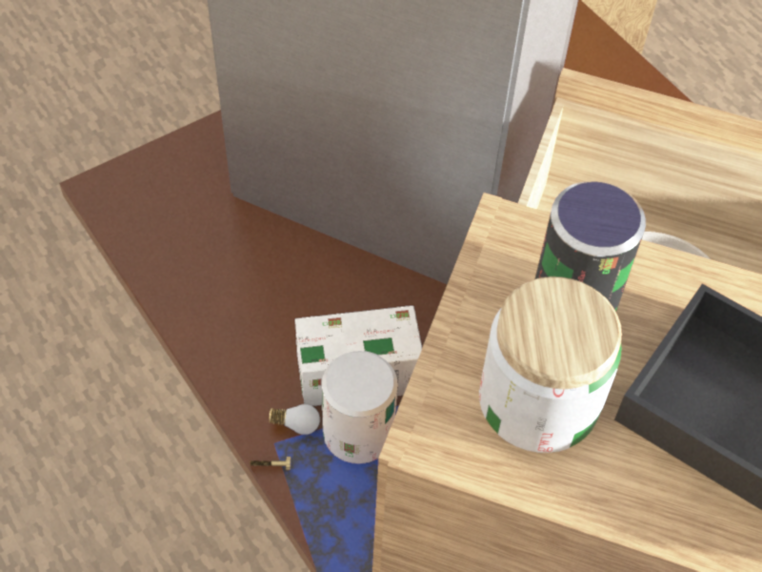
The camera depth at the spot at (x=387, y=220) is 129.7 cm.
The box @ (x=352, y=336) appears at a camera distance of 120.9 cm.
Of the can @ (x=592, y=237) and the bolt @ (x=272, y=463), the one in front from the camera's view is the can.
The distance from the camera to the jar @ (x=550, y=364) is 76.0 cm.
Measured from the camera, the spot at (x=44, y=405) is 227.8 cm away.
The segment joining the jar @ (x=550, y=364) and the box @ (x=352, y=336) has a length of 47.0 cm.
